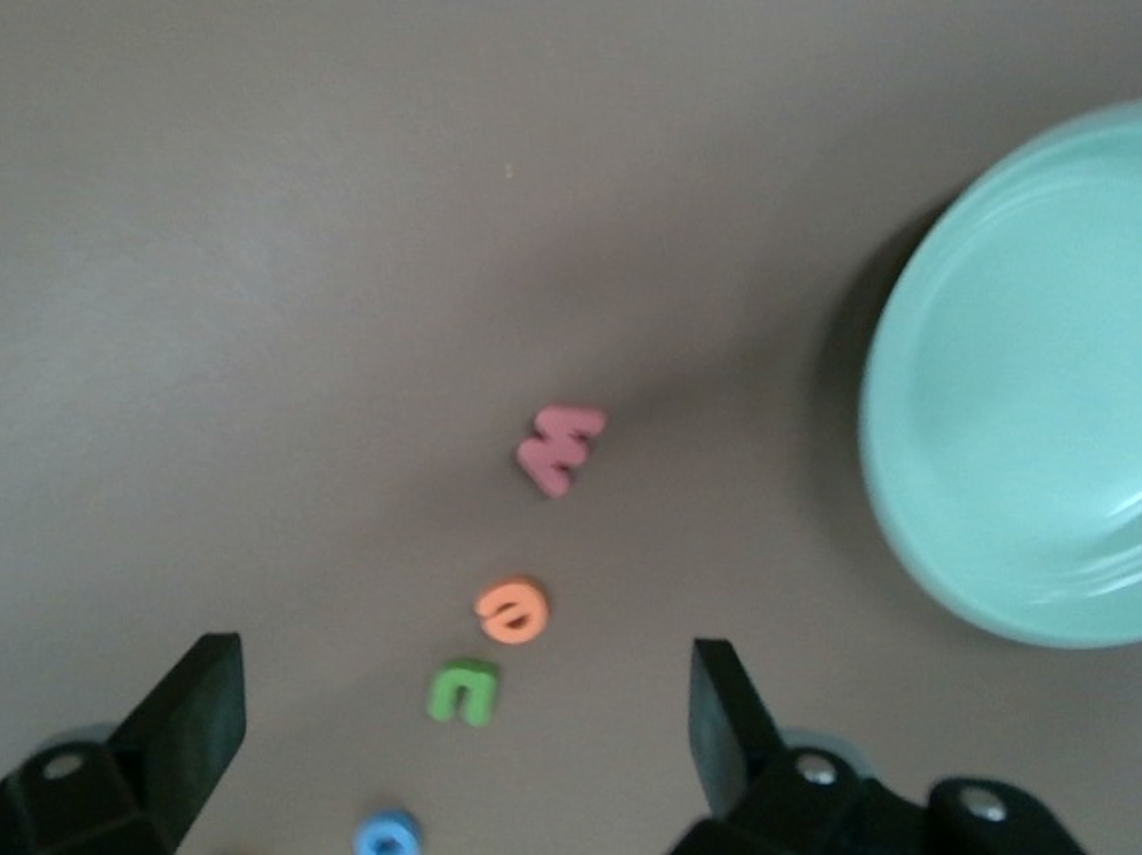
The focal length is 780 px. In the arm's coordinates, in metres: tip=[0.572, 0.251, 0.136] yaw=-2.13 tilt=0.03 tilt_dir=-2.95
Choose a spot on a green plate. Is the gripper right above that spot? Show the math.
Green plate: at (1046, 394)
Where the gripper would land: (485, 477)
Offset right in the picture ≈ 0.221 m
Offset up in the picture ≈ 0.028 m
Picture right, in the arm's axes = (cos(yaw), sin(yaw)) = (cos(-2.13), sin(-2.13)) = (-0.531, -0.848)
Picture up, in the arm's axes = (-sin(yaw), cos(yaw)) = (0.848, -0.531)
Move = offset right × picture right + offset up × picture up = 0.221 × (-0.531, -0.848) + 0.028 × (0.848, -0.531) = (-0.094, -0.202) m
Goal = tip + move = (0.572, 0.251) + (-0.094, -0.202) = (0.478, 0.049) m
Distance to move = √((-0.094)² + (-0.202)²) = 0.223 m
Lined up (within 0.02 m)? 0.223 ≥ 0.02, so no
